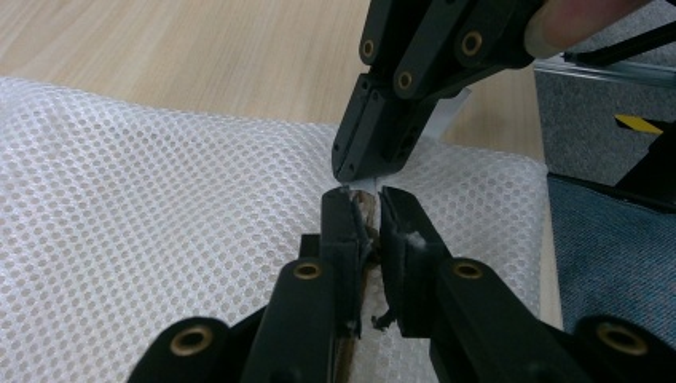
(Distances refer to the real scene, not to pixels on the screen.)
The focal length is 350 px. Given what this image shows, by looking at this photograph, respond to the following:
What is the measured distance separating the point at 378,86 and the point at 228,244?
0.075 metres

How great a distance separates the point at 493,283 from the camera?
63 mm

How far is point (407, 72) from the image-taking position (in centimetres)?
9.2

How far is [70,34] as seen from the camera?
0.177 meters

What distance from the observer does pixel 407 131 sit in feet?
0.363

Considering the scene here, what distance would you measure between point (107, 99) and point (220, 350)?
140mm

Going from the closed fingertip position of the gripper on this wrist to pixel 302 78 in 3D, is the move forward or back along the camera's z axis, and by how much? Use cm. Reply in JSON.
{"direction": "forward", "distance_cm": 5.5}

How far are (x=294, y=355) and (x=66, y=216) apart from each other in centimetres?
12.2

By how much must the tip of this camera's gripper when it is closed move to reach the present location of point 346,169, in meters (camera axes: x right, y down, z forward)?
(-0.007, -0.014, 0.006)

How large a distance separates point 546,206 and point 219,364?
0.134 meters

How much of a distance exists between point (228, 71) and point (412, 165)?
3.97 inches

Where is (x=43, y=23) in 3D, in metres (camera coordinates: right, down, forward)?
(-0.153, -0.088, 0.180)

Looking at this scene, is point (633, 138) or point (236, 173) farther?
point (633, 138)

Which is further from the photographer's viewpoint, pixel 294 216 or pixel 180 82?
pixel 180 82

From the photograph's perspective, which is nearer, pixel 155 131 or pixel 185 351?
pixel 185 351

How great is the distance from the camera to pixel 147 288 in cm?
11.7

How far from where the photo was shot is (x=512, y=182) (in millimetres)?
130

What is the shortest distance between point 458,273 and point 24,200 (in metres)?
0.152

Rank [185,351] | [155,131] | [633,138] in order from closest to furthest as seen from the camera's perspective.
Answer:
[185,351] < [155,131] < [633,138]

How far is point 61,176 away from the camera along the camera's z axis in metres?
0.132

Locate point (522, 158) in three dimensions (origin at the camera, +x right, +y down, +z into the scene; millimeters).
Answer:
(72, -12, 134)

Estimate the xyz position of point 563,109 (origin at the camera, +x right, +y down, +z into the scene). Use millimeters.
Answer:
(633, -227, 953)

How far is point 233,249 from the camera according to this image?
0.123 metres

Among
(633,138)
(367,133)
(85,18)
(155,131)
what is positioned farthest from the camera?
(633,138)

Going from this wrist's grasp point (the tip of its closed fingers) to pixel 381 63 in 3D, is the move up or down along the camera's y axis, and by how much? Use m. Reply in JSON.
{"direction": "up", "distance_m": 0.045}

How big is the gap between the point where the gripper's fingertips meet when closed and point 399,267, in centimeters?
3.9

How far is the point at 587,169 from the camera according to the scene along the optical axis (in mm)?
855
